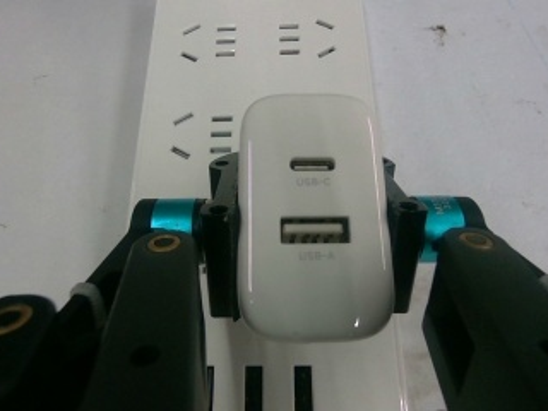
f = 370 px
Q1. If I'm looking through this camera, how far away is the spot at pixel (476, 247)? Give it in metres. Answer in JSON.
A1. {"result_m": 0.074}

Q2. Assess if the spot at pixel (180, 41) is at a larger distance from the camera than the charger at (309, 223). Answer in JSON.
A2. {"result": true}

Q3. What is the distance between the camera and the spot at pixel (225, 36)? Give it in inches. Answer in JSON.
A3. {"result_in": 5.9}

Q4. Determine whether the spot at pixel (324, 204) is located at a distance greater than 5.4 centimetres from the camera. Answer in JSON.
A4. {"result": true}

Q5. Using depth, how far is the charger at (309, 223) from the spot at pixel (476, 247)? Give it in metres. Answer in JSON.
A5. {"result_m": 0.035}

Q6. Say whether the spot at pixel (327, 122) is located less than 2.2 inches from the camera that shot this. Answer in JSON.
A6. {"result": false}

